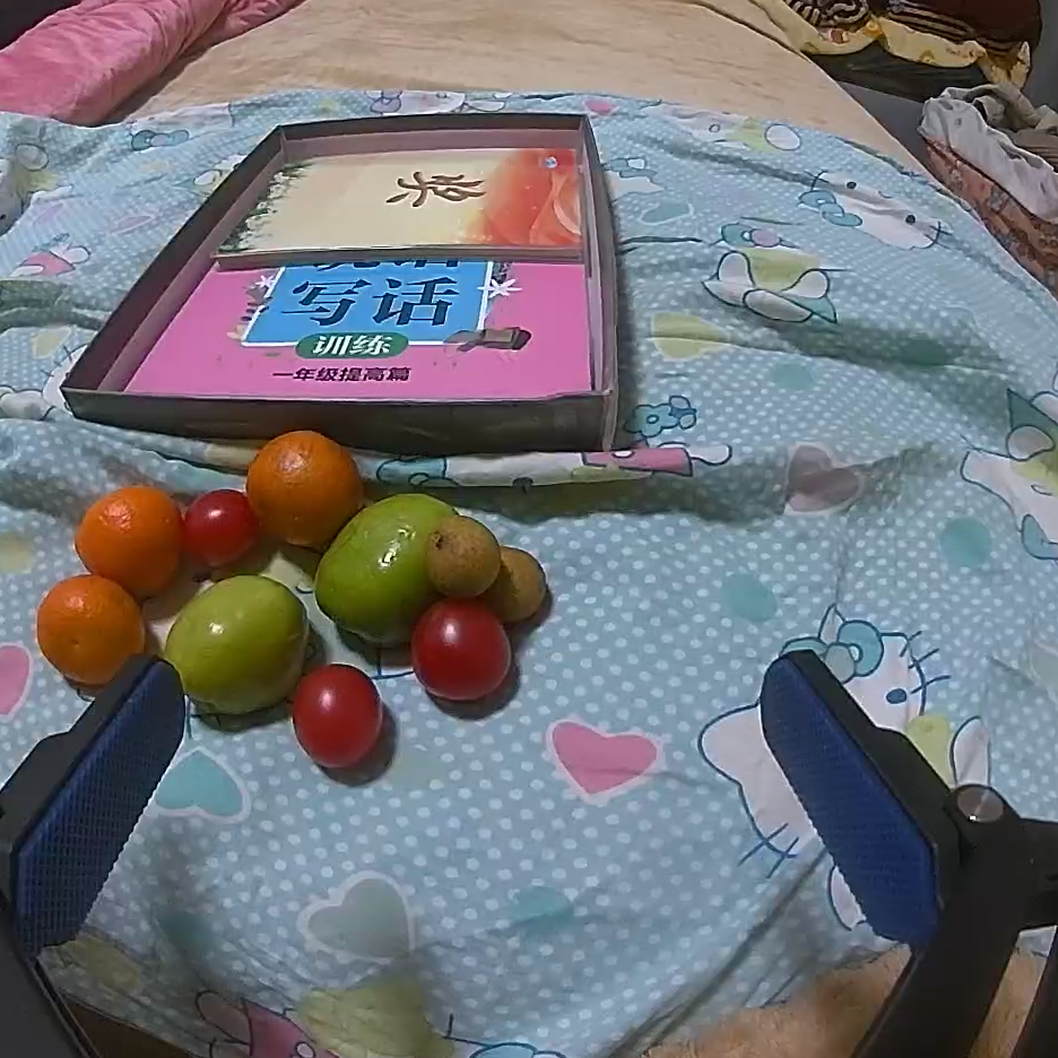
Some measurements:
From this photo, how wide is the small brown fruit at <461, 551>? The width of the small brown fruit at <461, 551> is 2.1 centimeters.
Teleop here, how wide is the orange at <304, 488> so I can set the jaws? Measured across, the orange at <304, 488> comes to 3.9 centimeters.
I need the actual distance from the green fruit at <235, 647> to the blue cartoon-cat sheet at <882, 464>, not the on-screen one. The green fruit at <235, 647> and the blue cartoon-cat sheet at <882, 464> sit about 24.1 centimeters from each other.
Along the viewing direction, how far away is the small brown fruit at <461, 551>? The distance from the camera to the small brown fruit at <461, 551> is 19.9 centimeters.
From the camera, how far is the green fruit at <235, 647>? The estimated depth of the green fruit at <235, 647> from the camera is 19.7 centimeters.
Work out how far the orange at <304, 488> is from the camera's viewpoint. The orange at <304, 488> appears at a camera distance of 22.5 centimeters.
